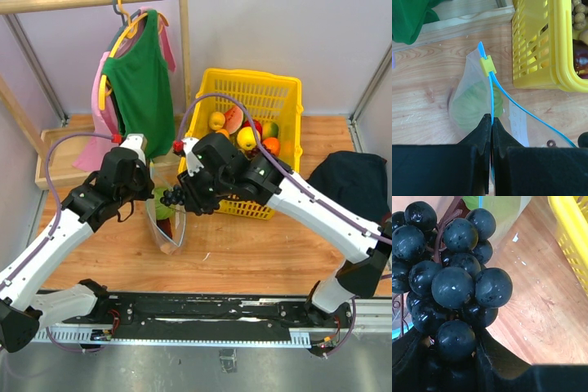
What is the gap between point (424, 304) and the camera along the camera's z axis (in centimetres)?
11.3

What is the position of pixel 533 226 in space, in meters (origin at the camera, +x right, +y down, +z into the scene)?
(0.068, -0.106, 0.380)

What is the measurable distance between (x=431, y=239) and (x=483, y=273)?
0.142 ft

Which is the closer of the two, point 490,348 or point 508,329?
point 490,348

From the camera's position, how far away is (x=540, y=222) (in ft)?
1.240

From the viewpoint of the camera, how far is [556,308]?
1.294 ft

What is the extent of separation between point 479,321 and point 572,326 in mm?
312

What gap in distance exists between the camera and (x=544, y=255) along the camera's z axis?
385 millimetres

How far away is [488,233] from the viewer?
13.6 cm

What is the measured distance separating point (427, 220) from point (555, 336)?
1.076 feet

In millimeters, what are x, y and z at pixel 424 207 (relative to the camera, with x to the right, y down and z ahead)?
(-36, -48, 126)

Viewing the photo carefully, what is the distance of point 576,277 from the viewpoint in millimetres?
373

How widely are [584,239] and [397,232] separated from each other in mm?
107

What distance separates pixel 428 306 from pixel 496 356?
0.043 metres

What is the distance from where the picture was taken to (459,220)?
0.119 m

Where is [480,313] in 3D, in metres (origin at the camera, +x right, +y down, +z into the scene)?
(-0.005, 0.010, 0.117)

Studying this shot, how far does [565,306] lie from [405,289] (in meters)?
0.318

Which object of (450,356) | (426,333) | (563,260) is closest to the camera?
(450,356)

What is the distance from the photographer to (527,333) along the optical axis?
405mm

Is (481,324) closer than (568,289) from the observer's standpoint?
Yes

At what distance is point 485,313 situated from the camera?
0.387ft

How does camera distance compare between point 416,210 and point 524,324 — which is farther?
point 524,324

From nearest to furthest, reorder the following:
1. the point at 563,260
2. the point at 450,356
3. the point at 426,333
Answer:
the point at 450,356, the point at 426,333, the point at 563,260
